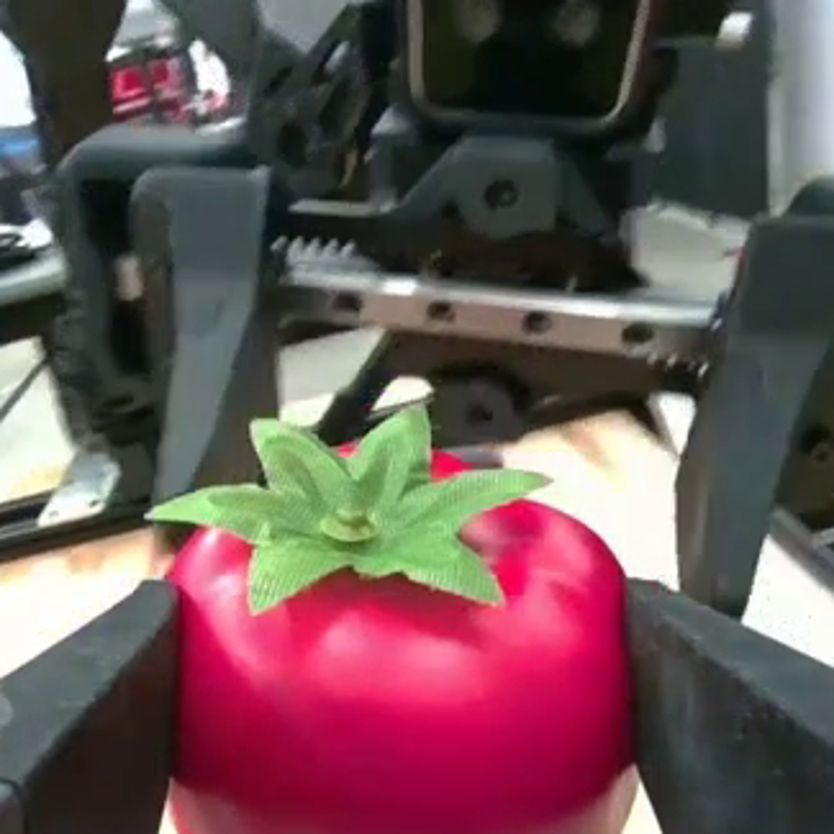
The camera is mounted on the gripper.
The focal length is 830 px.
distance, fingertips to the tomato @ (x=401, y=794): 29mm
